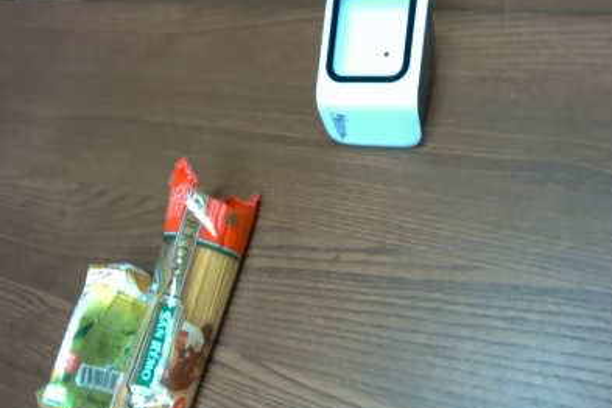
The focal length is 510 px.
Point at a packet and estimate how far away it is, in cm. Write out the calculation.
Location: (207, 223)
Edges: (134, 345), (205, 364)
Size in pixels = √((205 − 134)² + (364 − 345)²) = 73 px
Physical size ≈ 5.8 cm
Distance from the camera = focal length × physical size ÷ size in pixels = 510 × 5.8 ÷ 73 = 40.5 cm
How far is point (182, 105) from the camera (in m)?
0.56
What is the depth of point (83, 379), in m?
0.41
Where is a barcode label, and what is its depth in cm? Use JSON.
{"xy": [100, 379], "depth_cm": 41.8}
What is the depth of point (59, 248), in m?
0.53
